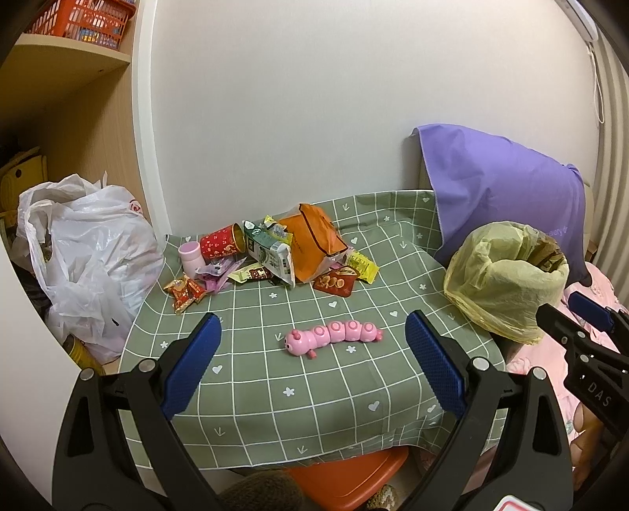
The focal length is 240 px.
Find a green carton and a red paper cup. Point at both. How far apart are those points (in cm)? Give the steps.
Green carton: pixel (271, 258), depth ≈ 42.5 cm
Red paper cup: pixel (220, 246), depth ≈ 45.3 cm
Offset across the image ≈ 11.1 cm
Depth offset = 45.3 - 42.5 = 2.8 cm
Total distance = sqrt(offset across the image^2 + depth offset^2) = sqrt(11.1^2 + 2.8^2) = 11.4 cm
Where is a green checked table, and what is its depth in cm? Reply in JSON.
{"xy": [315, 393], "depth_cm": 26.2}
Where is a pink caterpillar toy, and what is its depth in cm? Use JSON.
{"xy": [334, 336], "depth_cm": 32.4}
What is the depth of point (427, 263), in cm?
45.7
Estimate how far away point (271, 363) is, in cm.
30.3
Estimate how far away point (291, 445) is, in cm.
23.1
